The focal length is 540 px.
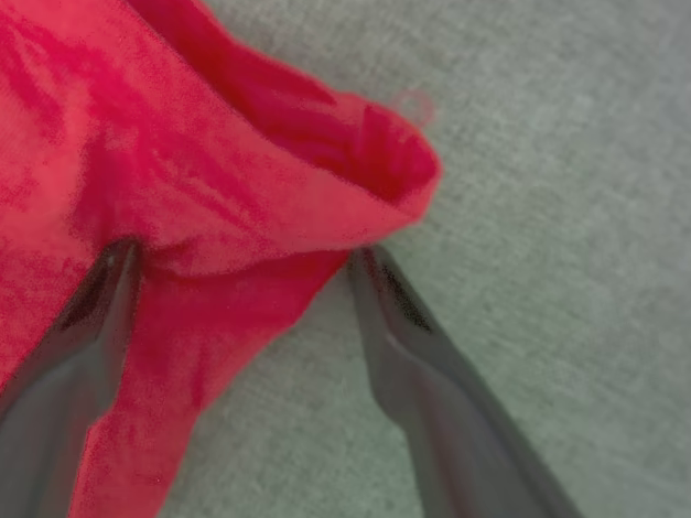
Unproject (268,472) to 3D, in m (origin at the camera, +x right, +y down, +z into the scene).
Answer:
(-0.014, 0.038, 0.097)

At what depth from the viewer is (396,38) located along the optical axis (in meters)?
0.09

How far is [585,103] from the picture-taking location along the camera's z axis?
0.10m

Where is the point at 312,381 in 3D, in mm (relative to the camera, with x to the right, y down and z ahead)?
(-6, 21, 96)

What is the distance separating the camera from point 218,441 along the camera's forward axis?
0.10 meters

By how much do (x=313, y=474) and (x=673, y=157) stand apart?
82 millimetres

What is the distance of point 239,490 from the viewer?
0.318 ft

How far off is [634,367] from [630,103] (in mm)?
47

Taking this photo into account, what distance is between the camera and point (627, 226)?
0.10 meters

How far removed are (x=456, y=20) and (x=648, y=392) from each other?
0.07 m

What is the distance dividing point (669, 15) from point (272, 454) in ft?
0.32

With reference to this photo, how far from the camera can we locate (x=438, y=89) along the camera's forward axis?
0.300ft

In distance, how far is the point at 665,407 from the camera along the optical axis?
11.0 centimetres

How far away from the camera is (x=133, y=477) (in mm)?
92
